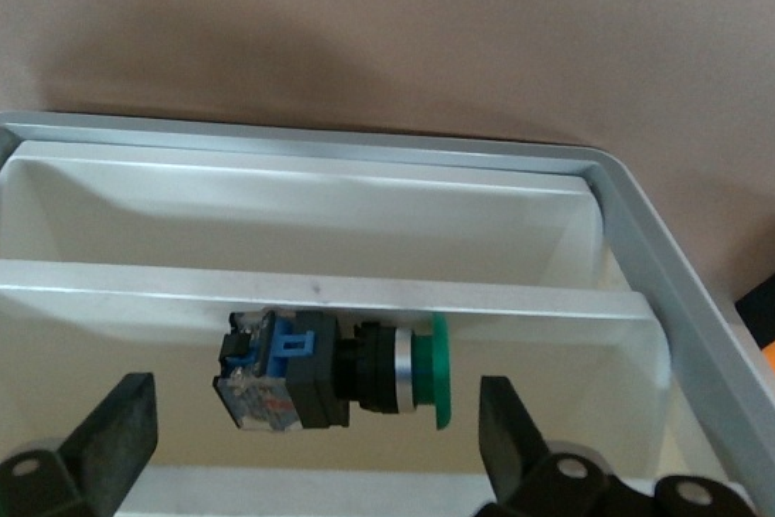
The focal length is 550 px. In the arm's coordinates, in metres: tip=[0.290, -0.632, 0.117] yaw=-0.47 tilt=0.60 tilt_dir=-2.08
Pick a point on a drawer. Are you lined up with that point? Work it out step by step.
Drawer: pixel (320, 207)
Where the gripper would land if it went straight down: (323, 333)
Gap right in the image: about -0.006 m
Gap up in the image: about -0.006 m (as if seen from straight overhead; perspective puts the point's pixel above the landing spot)
Image right, in the arm's axes = (cos(yaw), sin(yaw)) = (cos(-0.47), sin(-0.47)) = (0.892, -0.453)
Image up, in the arm's axes = (-sin(yaw), cos(yaw)) = (0.453, 0.892)
Move = gap right * image right + gap up * image up = -0.006 * (0.892, -0.453) + (-0.006) * (0.453, 0.892) = (-0.008, -0.003) m
Goal = tip + move = (0.290, -0.632) + (-0.008, -0.003) = (0.282, -0.635) m
Distance to move = sqrt((-0.008)^2 + (-0.003)^2) = 0.009 m
Lined up (within 0.02 m)? 0.009 < 0.02, so yes
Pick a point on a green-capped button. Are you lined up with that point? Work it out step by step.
Green-capped button: pixel (335, 370)
Where the gripper would land if it went straight down: (323, 333)
Gap right in the image: about 0.004 m
Gap up in the image: about -0.009 m
Image right, in the arm's axes = (cos(yaw), sin(yaw)) = (cos(-0.47), sin(-0.47)) = (0.892, -0.453)
Image up, in the arm's axes = (-sin(yaw), cos(yaw)) = (0.453, 0.892)
Move = gap right * image right + gap up * image up = 0.004 * (0.892, -0.453) + (-0.009) * (0.453, 0.892) = (-0.001, -0.010) m
Goal = tip + move = (0.290, -0.632) + (-0.001, -0.010) = (0.289, -0.642) m
Distance to move = sqrt((-0.001)^2 + (-0.010)^2) = 0.010 m
Lined up (within 0.02 m)? 0.010 < 0.02, so yes
